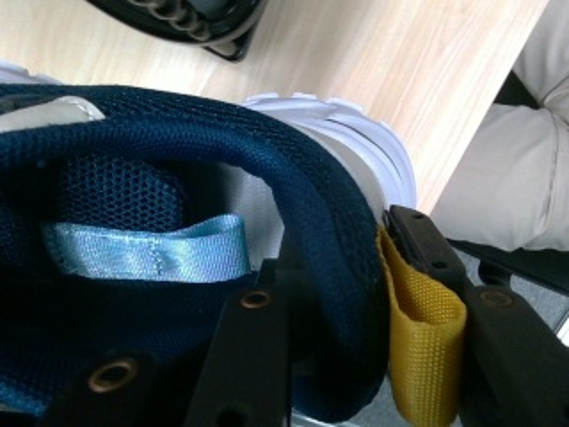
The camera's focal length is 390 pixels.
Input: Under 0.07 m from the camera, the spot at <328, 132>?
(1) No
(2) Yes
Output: 1
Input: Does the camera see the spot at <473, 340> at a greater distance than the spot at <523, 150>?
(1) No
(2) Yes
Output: 1
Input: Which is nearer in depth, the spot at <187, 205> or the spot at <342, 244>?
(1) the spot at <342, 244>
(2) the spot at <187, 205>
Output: 1
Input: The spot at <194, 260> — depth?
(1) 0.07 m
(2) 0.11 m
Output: 2
